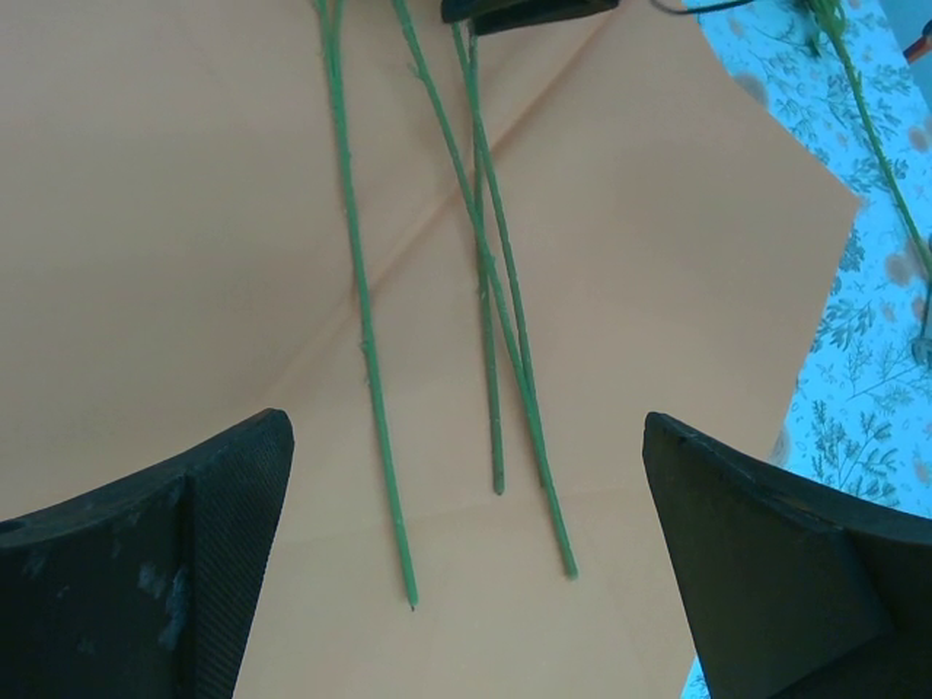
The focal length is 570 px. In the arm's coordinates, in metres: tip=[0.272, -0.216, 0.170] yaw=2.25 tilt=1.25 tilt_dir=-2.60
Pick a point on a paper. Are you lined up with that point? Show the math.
Paper: at (176, 219)
Going straight down, the gripper lands at: (353, 486)
Offset right in the picture: about -0.101 m
Offset up in the picture: about 0.128 m
Picture right, in the arm's axes = (cos(yaw), sin(yaw)) = (cos(2.25), sin(2.25)) = (-0.628, 0.778)
Picture up, in the arm's axes = (-sin(yaw), cos(yaw)) = (-0.778, -0.628)
Move = offset right * picture right + offset up * picture up = -0.101 * (-0.628, 0.778) + 0.128 * (-0.778, -0.628) = (-0.036, -0.159) m
Target = tip + move = (0.272, -0.216) + (-0.036, -0.159) = (0.236, -0.375) m
Length of the move = sqrt((-0.036)^2 + (-0.159)^2) = 0.163 m
Lined up (within 0.02 m)? 0.163 >= 0.02, so no
